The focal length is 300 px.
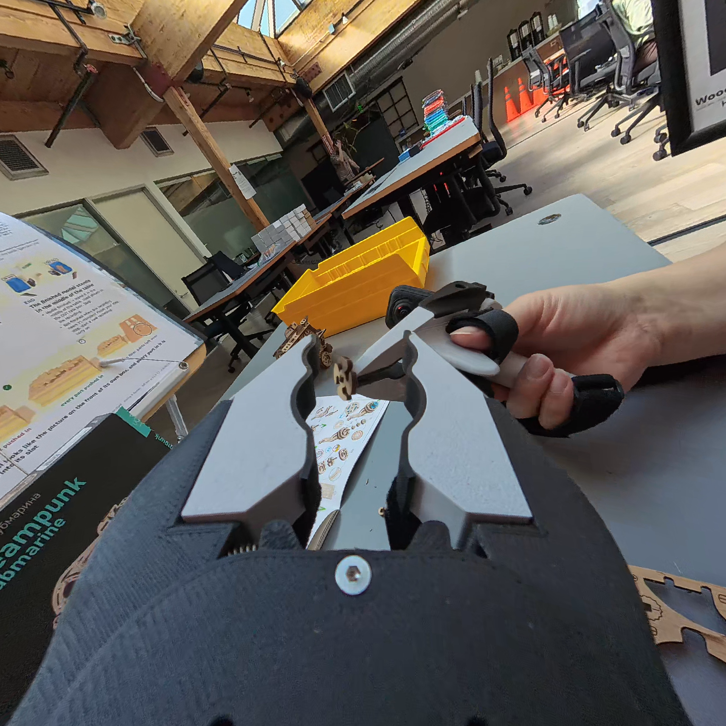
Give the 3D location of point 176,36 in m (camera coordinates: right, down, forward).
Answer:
(-2.090, -3.662, 3.412)

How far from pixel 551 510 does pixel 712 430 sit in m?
0.222

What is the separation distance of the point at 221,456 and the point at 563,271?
460 mm

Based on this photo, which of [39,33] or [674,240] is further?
[39,33]

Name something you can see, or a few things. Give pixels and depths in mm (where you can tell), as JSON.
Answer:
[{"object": "instruction board", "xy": [78, 334], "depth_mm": 395}, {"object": "parts booklet", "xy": [342, 432], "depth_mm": 368}, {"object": "wheel", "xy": [345, 378], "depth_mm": 146}, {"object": "yellow bin", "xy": [353, 284], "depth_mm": 532}, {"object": "black kit box", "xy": [59, 511], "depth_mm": 247}, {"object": "grey table", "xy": [589, 491]}]

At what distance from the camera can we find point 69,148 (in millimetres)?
3830

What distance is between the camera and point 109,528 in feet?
0.200

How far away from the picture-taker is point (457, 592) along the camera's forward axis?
48 millimetres

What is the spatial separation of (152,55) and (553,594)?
5.646 metres

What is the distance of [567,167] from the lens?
291.1 centimetres

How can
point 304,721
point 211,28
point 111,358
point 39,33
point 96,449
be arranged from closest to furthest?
1. point 304,721
2. point 96,449
3. point 111,358
4. point 39,33
5. point 211,28

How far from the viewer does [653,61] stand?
2.289 m

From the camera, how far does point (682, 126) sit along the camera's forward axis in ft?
1.623

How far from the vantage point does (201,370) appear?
164.89 inches

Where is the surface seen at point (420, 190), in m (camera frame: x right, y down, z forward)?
(0.412, -1.238, 2.189)

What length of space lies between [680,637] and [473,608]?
0.558 feet

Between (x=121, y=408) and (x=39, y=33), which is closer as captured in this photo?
(x=121, y=408)

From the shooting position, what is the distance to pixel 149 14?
131.99 inches
